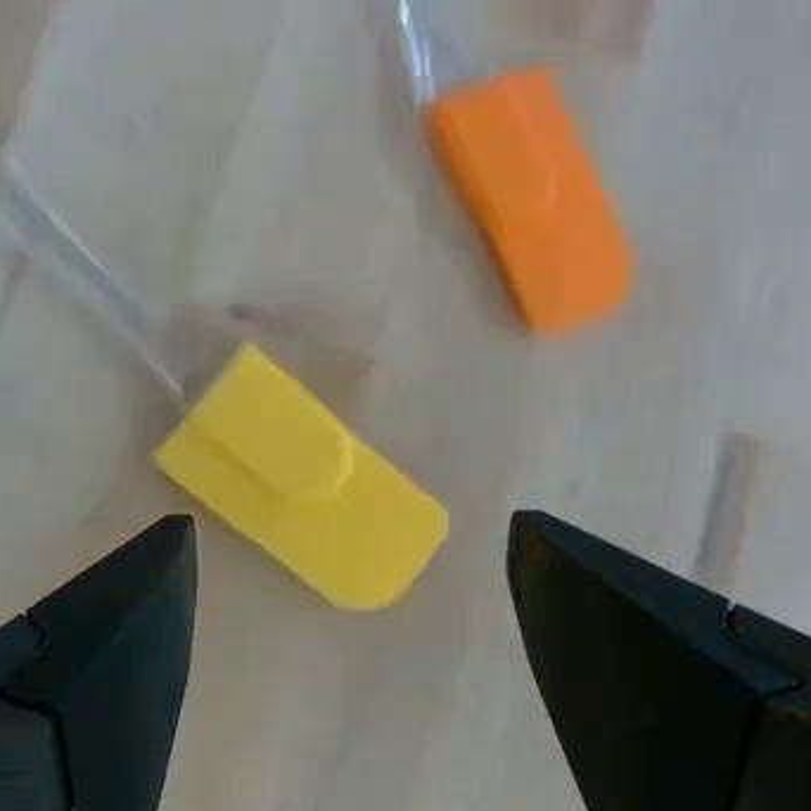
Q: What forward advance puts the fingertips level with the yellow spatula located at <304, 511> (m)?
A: 0.05
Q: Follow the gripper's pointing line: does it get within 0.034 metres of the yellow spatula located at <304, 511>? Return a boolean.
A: true
